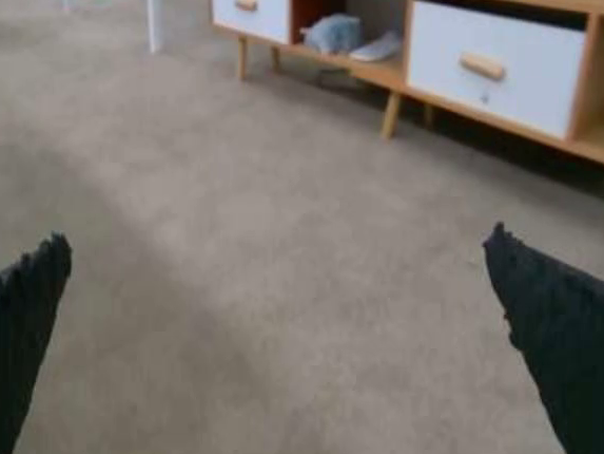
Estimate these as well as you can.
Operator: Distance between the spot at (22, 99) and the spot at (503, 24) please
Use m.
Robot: 1.831 m
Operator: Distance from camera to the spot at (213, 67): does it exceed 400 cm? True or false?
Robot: False
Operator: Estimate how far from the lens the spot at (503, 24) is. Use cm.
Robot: Maybe 139.0 cm.
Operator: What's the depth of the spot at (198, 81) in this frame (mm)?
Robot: Maybe 2234 mm.
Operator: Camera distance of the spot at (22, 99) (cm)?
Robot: I'd estimate 208.1 cm.
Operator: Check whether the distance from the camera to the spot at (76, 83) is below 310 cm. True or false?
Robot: True
